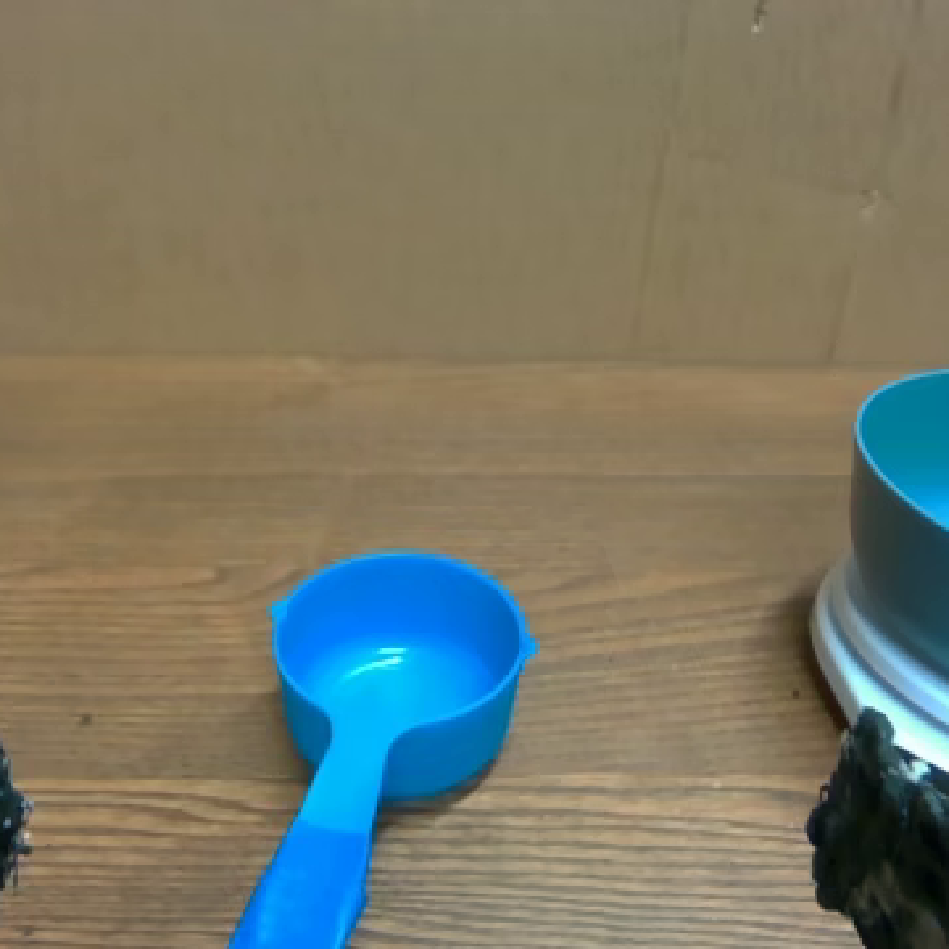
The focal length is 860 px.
Query: left/right + up/down from the gripper's centerline to the handle at [304, 910]
(Unit: centimetres) Answer in JSON. Count right and down as positive.
Result: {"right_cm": -3.1, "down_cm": 11.1}
Query: what sideways move puts the gripper in line with the small blue scoop at [402, 647] (centimetres)? Answer in JSON. Positive means right.
Result: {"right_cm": -1.4}
Query: What's the depth of the handle at [304, 910] in this frame (centimetres)? Answer in JSON.
Result: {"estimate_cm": 20.4}
Query: Suppose you drive the end effector forward by 10 centimetres. Would you still come up short of the small blue scoop at [402, 647]? Answer in JSON.
Result: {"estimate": true}
